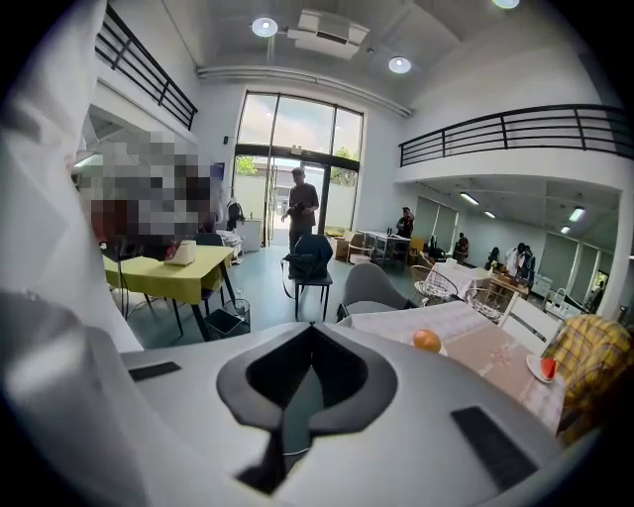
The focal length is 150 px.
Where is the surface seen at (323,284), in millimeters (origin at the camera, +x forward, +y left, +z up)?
(1469, -70, -336)

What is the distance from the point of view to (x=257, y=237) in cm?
348.1

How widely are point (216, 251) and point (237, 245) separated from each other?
1.928 metres

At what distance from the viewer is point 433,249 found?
504.2cm

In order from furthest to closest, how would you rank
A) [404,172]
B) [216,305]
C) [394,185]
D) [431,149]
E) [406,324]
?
[394,185], [404,172], [431,149], [216,305], [406,324]

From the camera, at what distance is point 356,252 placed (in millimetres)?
3715

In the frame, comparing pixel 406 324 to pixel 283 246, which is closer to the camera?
pixel 406 324

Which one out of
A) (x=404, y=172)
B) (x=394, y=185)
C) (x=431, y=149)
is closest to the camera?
(x=431, y=149)

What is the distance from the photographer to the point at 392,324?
1.508ft

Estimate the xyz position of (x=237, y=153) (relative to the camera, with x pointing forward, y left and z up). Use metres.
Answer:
(3.209, 2.044, 2.513)

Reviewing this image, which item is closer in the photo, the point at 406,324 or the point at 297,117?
the point at 406,324

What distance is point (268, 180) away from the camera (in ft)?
11.946

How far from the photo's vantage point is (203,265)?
2.530 ft

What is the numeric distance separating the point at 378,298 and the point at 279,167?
13.092ft

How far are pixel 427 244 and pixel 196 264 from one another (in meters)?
6.865

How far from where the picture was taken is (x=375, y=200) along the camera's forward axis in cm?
423.5

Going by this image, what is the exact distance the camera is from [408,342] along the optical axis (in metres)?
0.371

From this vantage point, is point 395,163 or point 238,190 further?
point 395,163

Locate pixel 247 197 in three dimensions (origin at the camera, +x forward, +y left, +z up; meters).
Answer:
(3.645, 1.837, 1.422)

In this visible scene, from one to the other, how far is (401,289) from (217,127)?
18.208 ft

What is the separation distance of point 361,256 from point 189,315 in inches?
132.28

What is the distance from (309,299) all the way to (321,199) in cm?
303.1

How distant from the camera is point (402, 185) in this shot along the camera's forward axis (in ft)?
14.109
